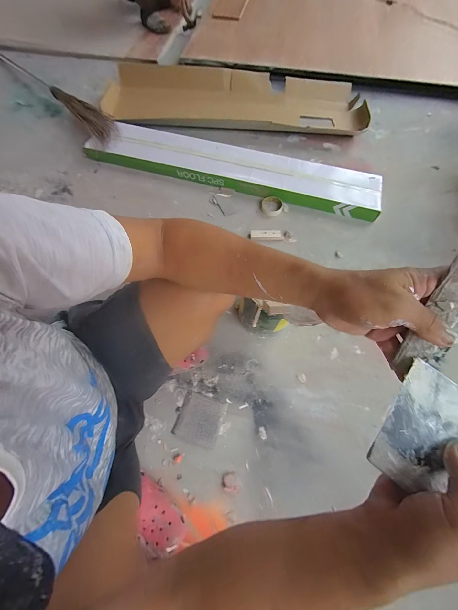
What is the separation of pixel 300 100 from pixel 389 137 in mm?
530

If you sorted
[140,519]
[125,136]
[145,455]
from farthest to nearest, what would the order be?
[125,136] → [145,455] → [140,519]

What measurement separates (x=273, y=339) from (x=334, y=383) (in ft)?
0.703

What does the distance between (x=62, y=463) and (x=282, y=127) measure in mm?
1406

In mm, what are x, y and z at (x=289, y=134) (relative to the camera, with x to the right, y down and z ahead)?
(299, -842, 1099)

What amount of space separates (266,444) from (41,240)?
63.7 centimetres

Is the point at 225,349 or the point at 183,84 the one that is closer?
the point at 225,349

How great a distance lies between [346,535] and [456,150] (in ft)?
5.598

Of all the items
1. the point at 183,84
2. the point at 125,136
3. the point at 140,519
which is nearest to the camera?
the point at 140,519

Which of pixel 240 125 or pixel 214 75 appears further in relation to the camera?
pixel 214 75

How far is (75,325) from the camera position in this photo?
0.419m

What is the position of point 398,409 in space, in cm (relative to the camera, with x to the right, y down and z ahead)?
(15.3, 9.5, 20.1)

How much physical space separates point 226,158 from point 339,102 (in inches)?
35.10

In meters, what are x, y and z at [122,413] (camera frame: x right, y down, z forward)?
(-0.192, 0.195, 0.400)

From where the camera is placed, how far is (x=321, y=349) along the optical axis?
0.690 metres

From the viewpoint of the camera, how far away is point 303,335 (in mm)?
703

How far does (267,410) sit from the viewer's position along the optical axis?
0.617m

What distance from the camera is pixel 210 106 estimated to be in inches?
51.53

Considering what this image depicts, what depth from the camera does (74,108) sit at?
1.072m

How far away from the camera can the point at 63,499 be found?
219 mm

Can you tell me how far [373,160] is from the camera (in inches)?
43.61

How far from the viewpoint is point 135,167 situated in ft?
3.232

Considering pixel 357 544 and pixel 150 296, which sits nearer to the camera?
pixel 357 544
